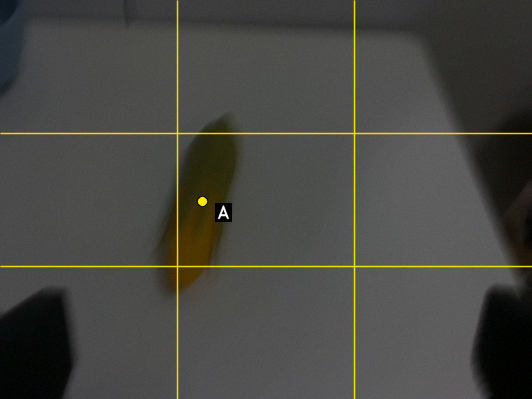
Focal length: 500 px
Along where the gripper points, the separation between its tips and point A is 28.9 cm.
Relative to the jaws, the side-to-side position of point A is 5.5 cm left.
